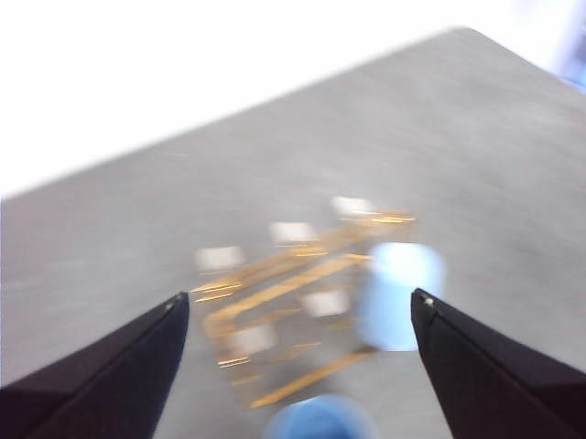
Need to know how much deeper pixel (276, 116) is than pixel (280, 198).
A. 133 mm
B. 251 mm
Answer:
A
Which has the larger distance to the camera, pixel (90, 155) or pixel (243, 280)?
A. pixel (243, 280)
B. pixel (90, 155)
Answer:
B
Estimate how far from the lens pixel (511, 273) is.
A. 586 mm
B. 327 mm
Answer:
A
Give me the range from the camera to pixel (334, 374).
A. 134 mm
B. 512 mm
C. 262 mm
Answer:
B
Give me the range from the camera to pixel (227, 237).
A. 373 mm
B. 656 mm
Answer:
B
